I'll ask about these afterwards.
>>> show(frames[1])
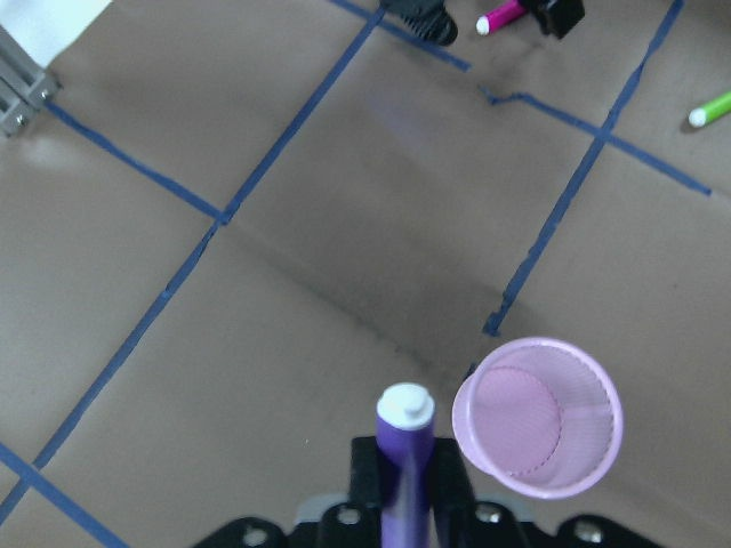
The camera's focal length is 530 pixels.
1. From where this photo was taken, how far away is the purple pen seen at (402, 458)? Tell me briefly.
I'd say 14.4 centimeters.
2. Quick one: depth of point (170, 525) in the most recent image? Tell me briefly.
It's roughly 38.5 centimeters from the lens.
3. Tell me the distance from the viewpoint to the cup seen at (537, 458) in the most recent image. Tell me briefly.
It's about 38.3 centimeters away.
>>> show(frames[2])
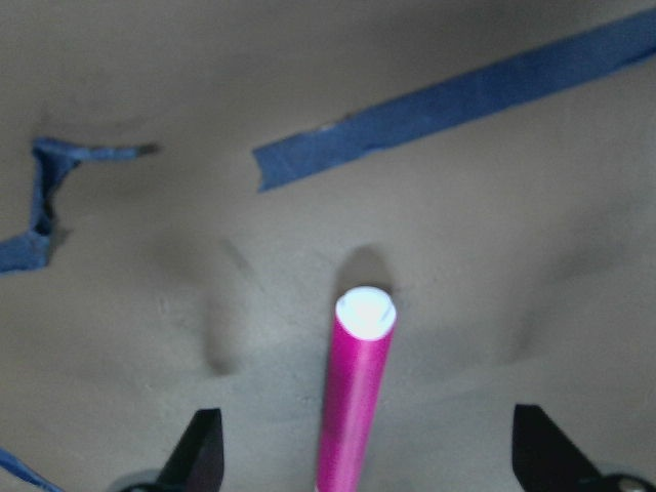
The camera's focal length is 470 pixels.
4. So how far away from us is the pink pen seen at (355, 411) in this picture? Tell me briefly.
Looks like 13.7 centimeters.
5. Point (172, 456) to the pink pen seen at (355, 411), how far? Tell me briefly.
Somewhere around 5.1 centimeters.
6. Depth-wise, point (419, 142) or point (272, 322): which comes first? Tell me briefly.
Closer: point (419, 142)
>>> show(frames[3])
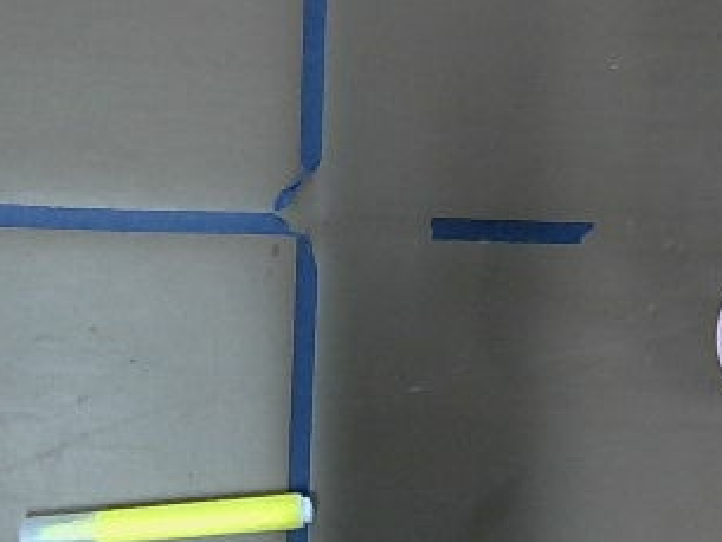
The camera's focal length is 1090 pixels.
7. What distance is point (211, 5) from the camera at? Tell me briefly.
About 47.9 centimeters from the camera.
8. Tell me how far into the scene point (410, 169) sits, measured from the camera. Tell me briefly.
Roughly 49.3 centimeters from the viewpoint.
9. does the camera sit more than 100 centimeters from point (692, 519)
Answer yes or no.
No.
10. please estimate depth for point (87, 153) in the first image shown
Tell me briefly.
I'd estimate 47.6 centimeters.
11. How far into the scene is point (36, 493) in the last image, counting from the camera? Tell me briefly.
50.0 centimeters from the camera.
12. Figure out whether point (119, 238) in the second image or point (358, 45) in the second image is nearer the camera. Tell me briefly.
point (358, 45) in the second image
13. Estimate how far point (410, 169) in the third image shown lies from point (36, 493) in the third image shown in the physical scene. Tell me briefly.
Estimated: 22.6 centimeters.
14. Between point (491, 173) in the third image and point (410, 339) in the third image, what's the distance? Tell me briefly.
8.4 centimeters or so.
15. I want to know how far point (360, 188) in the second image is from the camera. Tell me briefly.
About 10.4 centimeters from the camera.
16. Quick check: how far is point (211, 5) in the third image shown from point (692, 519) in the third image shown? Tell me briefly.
That's roughly 32.4 centimeters.
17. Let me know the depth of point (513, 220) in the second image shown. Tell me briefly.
Roughly 11.2 centimeters.
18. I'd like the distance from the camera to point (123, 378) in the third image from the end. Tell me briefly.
Maybe 41.7 centimeters.
